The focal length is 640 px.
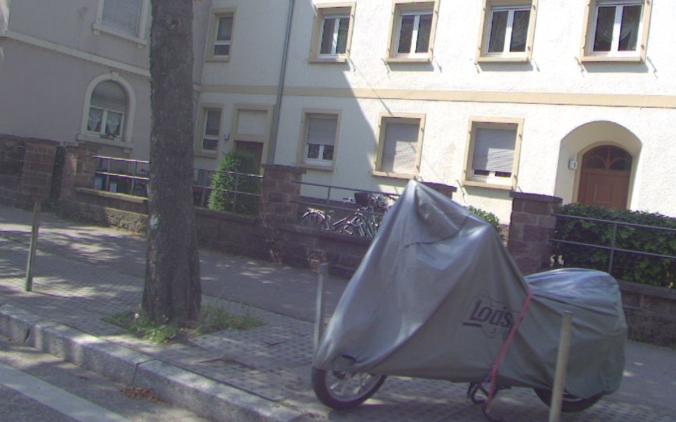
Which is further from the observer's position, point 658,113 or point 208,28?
point 208,28

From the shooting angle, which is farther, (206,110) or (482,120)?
(206,110)

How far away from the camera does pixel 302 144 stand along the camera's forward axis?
19.0 m

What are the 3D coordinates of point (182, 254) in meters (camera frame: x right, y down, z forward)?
(-1.38, 0.38, 6.07)

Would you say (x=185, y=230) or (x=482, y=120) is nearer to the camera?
(x=185, y=230)

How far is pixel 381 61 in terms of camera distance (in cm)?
1742

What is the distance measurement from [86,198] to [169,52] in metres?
9.26

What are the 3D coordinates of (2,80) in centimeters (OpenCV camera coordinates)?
(-823, -314, 1723)

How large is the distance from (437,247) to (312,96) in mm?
15187

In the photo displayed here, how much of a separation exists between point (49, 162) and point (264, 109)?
6131 millimetres

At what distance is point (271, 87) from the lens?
783 inches

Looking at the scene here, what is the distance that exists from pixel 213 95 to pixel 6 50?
235 inches

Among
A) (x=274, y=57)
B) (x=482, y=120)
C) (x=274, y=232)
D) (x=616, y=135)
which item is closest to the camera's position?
(x=274, y=232)

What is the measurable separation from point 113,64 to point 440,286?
17367mm

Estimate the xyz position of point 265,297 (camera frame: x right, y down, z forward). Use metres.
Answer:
(-0.83, 1.00, 7.86)

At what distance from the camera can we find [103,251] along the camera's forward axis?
1057 cm

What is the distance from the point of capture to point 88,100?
62.0 ft

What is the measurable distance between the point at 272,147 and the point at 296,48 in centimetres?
292

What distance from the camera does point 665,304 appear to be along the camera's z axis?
287 inches

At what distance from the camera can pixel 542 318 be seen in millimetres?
4183

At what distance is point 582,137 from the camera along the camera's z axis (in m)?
14.2

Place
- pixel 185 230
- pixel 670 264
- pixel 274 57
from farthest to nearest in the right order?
pixel 274 57 → pixel 670 264 → pixel 185 230

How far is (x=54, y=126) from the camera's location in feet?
60.0
